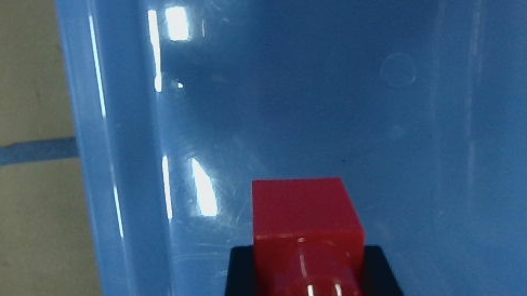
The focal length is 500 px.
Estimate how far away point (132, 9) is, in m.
0.198
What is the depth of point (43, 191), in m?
0.223
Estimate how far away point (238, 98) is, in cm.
21.7
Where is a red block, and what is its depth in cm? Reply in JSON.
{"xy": [308, 229], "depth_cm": 14.0}
